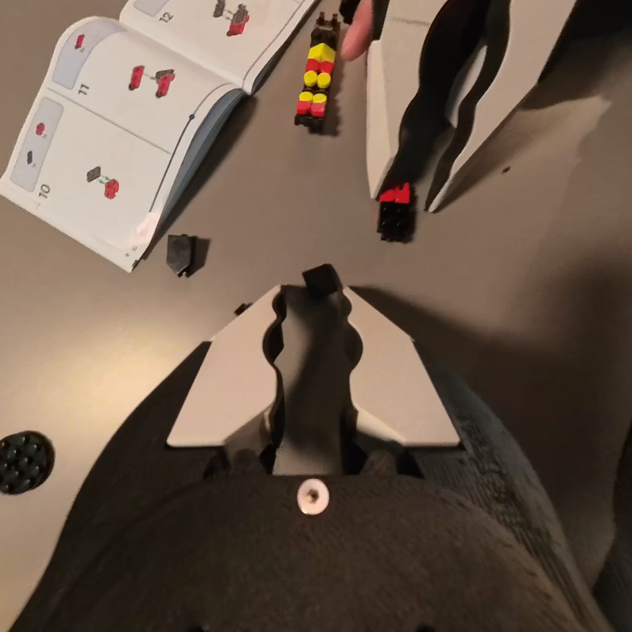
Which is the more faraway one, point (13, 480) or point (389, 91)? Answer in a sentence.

That's point (13, 480).

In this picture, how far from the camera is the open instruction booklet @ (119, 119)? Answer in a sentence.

The camera is 15.2 cm from the open instruction booklet @ (119, 119).

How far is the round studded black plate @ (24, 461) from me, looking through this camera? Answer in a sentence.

I'd estimate 14.3 cm.

